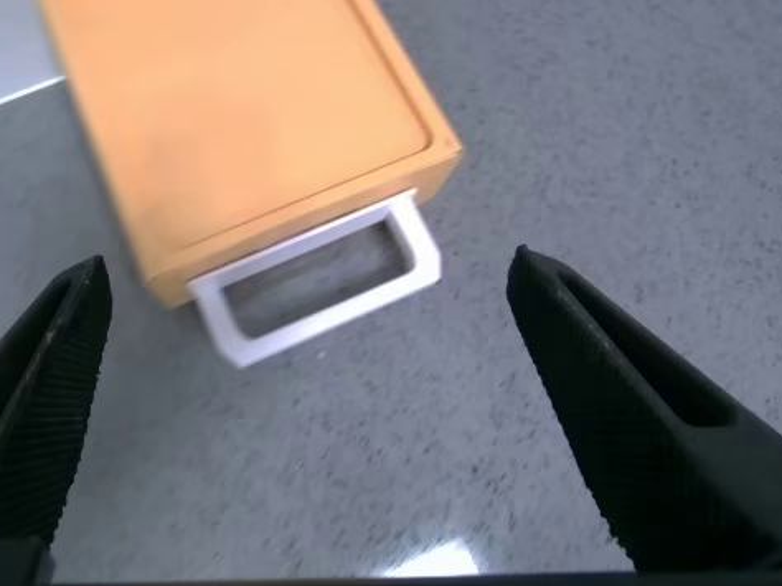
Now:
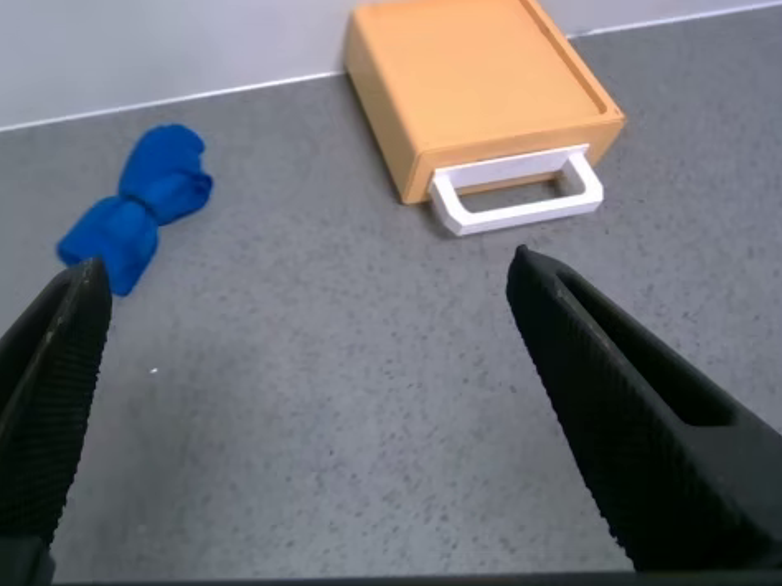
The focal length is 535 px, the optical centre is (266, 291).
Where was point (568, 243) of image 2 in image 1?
[405, 323]
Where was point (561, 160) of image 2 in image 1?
[381, 215]
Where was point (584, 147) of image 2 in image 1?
[411, 193]
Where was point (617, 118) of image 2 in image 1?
[451, 152]
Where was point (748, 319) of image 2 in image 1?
hidden
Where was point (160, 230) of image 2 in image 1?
out of view
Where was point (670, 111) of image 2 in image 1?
[540, 65]
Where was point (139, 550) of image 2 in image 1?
out of view
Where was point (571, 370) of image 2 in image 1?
on the gripper
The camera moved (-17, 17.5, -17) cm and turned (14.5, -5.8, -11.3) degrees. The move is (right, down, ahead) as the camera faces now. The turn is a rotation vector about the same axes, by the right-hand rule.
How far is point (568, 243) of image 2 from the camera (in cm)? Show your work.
Match in image 1: (405, 323)
Lens distortion: small
With the camera's turn undone = (405, 323) rotated by (-14.5, 5.8, 11.3) degrees = (450, 502)
Shift in y = 502 - 243 = 259 px
Pixels from centre = 502 - 291 = 211 px
Depth = (focal length × move down - pixels from centre × move ahead) / shift = (535 × 17.5 - 211 × (-17)) / 259 = (9362.5 - (-3587)) / 259 = 12949.5 / 259 = 50.0 cm
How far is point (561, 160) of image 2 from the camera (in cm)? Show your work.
Match in image 1: (381, 215)
Lens distortion: small
With the camera's turn undone = (381, 215) rotated by (-14.5, 5.8, 11.3) degrees = (439, 380)
Shift in y = 380 - 160 = 220 px
Pixels from centre = 380 - 291 = 89 px
Depth = (focal length × move down - pixels from centre × move ahead) / shift = (535 × 17.5 - 89 × (-17)) / 220 = (9362.5 - (-1513)) / 220 = 10875.5 / 220 = 49.4 cm
